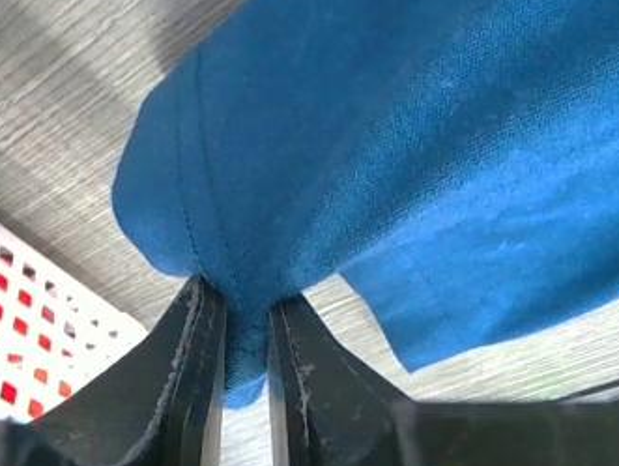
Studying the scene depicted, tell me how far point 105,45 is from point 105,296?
0.126 meters

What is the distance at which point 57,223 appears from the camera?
0.901ft

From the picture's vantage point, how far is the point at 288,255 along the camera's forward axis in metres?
0.141

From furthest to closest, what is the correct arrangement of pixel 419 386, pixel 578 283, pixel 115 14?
pixel 419 386, pixel 578 283, pixel 115 14

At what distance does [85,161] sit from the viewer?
25.1cm

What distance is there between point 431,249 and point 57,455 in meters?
0.243

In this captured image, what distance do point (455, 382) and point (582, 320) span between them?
0.221 feet

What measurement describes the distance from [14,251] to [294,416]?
0.203m

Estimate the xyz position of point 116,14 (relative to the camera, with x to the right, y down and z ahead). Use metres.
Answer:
(-0.056, -0.064, 0.208)

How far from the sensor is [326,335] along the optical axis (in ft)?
0.350

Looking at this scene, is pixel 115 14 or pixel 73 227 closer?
pixel 115 14

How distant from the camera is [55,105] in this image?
23.3cm

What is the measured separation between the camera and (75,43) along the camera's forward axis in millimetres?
216

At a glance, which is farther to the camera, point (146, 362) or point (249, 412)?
point (249, 412)

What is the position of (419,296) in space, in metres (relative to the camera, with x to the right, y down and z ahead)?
(0.042, 0.024, 0.286)

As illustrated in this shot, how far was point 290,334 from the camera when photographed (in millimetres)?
105

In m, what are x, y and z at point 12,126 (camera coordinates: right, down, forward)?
(-0.100, -0.036, 0.239)

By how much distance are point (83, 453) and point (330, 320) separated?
280mm

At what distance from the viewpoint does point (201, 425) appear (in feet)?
0.253

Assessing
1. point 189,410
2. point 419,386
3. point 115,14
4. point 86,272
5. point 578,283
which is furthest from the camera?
point 419,386

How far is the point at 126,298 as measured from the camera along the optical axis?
308 mm

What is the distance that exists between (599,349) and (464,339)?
0.074 meters

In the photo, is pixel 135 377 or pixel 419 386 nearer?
pixel 135 377
